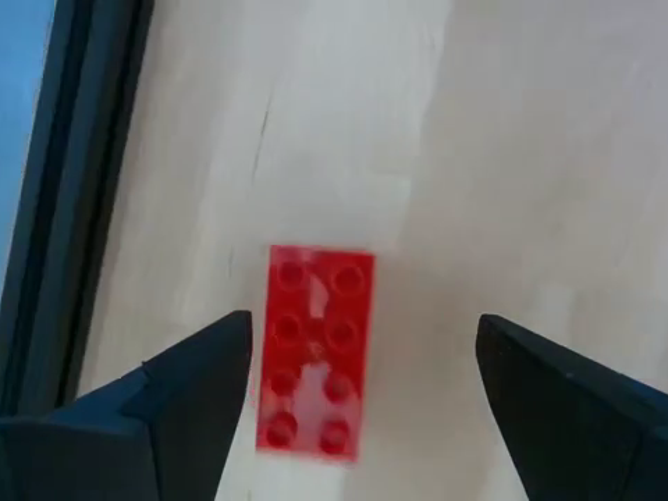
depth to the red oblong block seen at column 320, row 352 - 5.2 in
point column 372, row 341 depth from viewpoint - 5.9 in
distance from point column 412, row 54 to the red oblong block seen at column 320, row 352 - 3.9 in
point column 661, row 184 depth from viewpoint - 5.6 in
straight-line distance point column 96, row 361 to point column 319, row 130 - 4.5 in
